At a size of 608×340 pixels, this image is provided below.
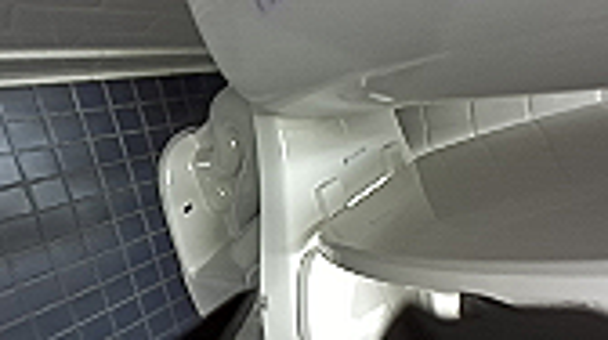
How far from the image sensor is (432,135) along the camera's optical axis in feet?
2.035

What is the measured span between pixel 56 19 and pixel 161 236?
16.66 inches

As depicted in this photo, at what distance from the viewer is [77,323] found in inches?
22.62

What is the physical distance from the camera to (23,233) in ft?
1.741

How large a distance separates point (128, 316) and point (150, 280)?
7.5 cm

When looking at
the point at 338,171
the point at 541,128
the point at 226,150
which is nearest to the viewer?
the point at 338,171

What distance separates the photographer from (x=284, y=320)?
0.353m

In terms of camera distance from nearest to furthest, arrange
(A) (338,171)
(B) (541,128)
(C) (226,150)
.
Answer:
(A) (338,171) < (B) (541,128) < (C) (226,150)

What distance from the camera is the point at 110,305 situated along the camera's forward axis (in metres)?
0.611

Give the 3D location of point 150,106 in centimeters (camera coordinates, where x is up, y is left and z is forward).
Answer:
(15.1, 31.3, 67.8)

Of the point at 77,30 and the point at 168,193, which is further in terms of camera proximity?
the point at 168,193

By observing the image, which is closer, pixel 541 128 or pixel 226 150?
pixel 541 128

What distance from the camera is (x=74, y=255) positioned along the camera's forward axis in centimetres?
57.7

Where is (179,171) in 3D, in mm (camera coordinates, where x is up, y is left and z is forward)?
(15, 255, 686)

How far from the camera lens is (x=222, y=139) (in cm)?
60.6

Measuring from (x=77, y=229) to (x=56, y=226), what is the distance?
3.3 cm

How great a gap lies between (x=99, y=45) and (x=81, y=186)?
0.251 m

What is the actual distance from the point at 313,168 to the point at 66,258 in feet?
1.606

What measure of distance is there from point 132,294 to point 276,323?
0.421 m

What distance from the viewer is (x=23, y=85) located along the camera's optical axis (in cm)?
53.5

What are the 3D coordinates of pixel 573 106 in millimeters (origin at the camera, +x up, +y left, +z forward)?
(111, -422, 496)

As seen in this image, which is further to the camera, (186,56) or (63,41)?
(186,56)

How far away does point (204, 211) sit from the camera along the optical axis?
0.715 metres
